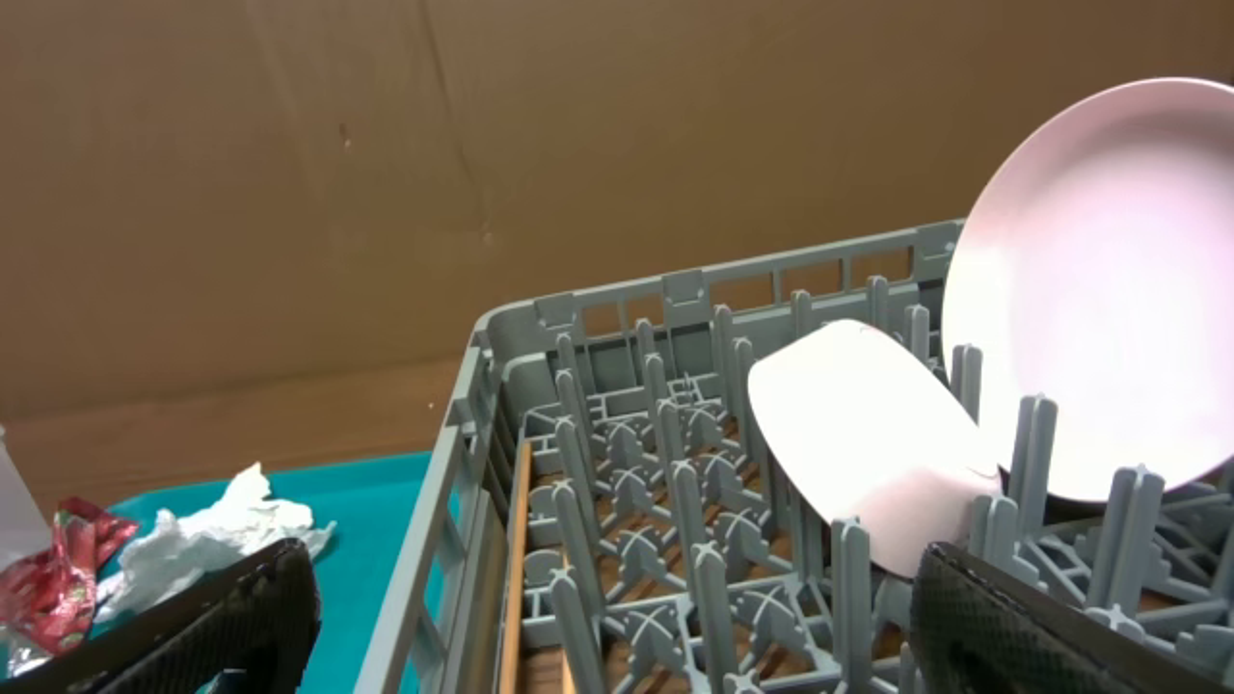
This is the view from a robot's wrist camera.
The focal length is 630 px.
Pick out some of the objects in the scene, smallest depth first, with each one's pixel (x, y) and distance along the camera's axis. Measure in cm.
1. wooden chopstick: [511, 631]; 28.6 cm
2. pink plate: [1094, 270]; 30.0 cm
3. red foil wrapper: [49, 596]; 37.2 cm
4. crumpled white tissue: [162, 563]; 37.4 cm
5. gray plastic dish rack: [602, 452]; 42.4 cm
6. teal tray: [371, 504]; 42.9 cm

